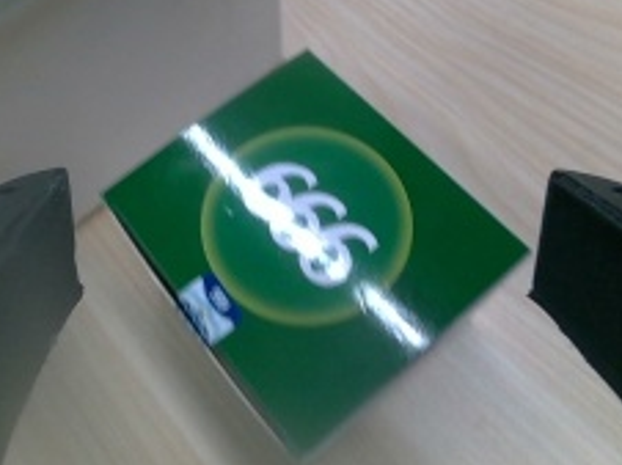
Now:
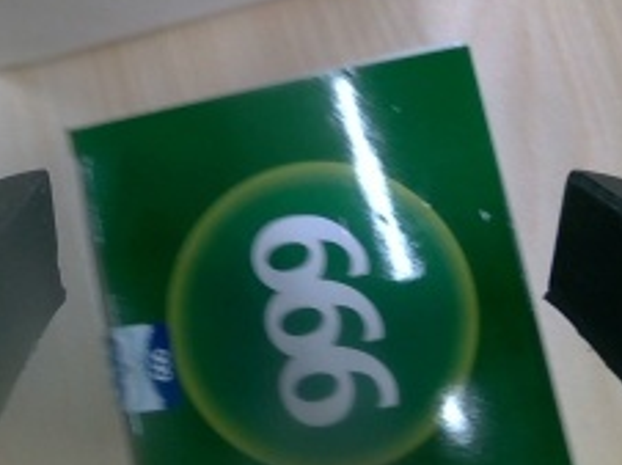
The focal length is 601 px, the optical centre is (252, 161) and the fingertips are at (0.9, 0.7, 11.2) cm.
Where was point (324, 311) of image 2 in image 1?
[305, 214]
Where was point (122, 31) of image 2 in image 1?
[97, 193]
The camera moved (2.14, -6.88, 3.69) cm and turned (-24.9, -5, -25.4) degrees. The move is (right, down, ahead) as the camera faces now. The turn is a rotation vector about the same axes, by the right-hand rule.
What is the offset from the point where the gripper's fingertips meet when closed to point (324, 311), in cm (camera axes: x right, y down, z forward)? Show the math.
Match in image 1: (305, 214)
Lens distortion: small
With the camera's turn undone = (305, 214) rotated by (24.9, 5, 25.4) degrees = (392, -16)
Shift in y = -16 − 311 = -327 px
Pixels from centre = -16 − 161 = -177 px
Depth = (focal length × move down − pixels from centre × move ahead) / shift = (601 × (-6.88) − (-177) × 3.69) / (-327) = (-4134.88 − (-653.13)) / (-327) = -3481.75 / (-327) = 10.6 cm
Right of the camera = (x − centre x) × depth / focal length = (324 − 252) × 10.6 / 601 = 1.3 cm
Down from the camera = (y − centre y) × depth / focal length = (311 − 161) × 10.6 / 601 = 2.6 cm
Offset = (right, down, depth) − fingertips = (1.3, 2.6, 10.6) − (0.9, 0.7, 11.2) = (0.4, 1.9, -0.6) cm
Would the fingertips close on that exact spot? maybe
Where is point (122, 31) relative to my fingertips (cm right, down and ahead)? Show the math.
Match in image 1: (97, 193)
Lens distortion: small
With the camera's turn undone = (97, 193) rotated by (24.9, 5, 25.4) degrees = (201, -136)
Shift in y = -136 − 31 = -167 px
Pixels from centre = -136 − 161 = -297 px
Depth = (focal length × move down − pixels from centre × move ahead) / shift = (601 × (-6.88) − (-297) × 3.69) / (-167) = (-4134.88 − (-1095.93)) / (-167) = -3038.95 / (-167) = 18.2 cm
Right of the camera = (x − centre x) × depth / focal length = (122 − 252) × 18.2 / 601 = -3.9 cm
Down from the camera = (y − centre y) × depth / focal length = (31 − 161) × 18.2 / 601 = -3.9 cm
Offset = (right, down, depth) − fingertips = (-3.9, -3.9, 18.2) − (0.9, 0.7, 11.2) = (-4.8, -4.6, 7.0) cm
Would the fingertips close on that exact spot? no
